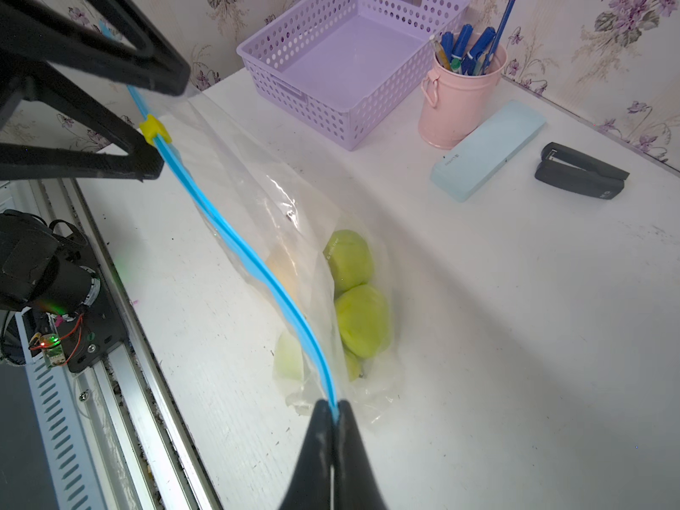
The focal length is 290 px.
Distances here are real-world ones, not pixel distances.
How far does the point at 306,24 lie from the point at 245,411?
0.64 metres

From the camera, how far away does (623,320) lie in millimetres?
349

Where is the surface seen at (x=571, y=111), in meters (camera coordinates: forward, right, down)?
(0.497, 0.387, -0.225)

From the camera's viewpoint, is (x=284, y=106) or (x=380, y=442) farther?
(x=284, y=106)

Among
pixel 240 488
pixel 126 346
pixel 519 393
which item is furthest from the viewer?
pixel 126 346

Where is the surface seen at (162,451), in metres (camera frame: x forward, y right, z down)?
(0.303, -0.193, 0.200)

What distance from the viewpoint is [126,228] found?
16.94 inches

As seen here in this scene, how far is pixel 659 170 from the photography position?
0.44 metres

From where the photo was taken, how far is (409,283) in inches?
14.83

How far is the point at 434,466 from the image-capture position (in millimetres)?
293

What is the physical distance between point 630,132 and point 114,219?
848mm

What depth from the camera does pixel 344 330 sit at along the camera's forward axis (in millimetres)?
294

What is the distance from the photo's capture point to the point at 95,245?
1.363ft

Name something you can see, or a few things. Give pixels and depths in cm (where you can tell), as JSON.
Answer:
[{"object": "blue zip strip", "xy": [227, 229]}, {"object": "white table", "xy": [536, 331], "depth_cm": 34.6}, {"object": "lilac basket", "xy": [315, 119], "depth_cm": 47.3}, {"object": "zip-top bag", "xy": [271, 190]}]

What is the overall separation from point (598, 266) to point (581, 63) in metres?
0.34

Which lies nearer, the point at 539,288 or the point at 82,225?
the point at 539,288

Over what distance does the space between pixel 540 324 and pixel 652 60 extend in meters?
0.41

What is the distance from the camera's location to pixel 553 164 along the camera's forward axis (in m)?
0.42
